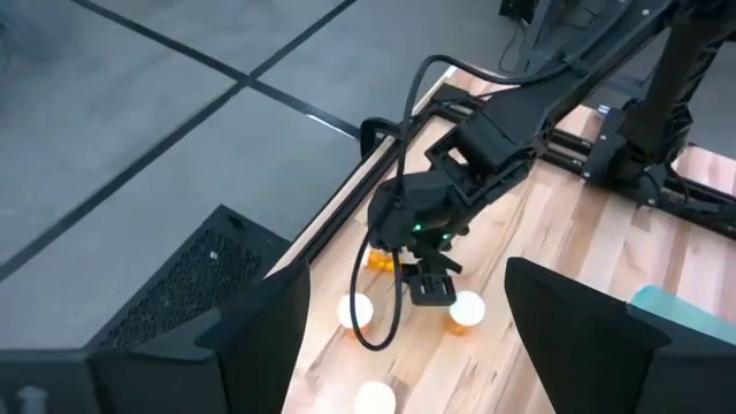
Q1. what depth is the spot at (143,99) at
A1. roughly 2.05m

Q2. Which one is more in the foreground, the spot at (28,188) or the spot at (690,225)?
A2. the spot at (690,225)

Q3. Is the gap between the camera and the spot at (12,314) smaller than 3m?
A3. yep

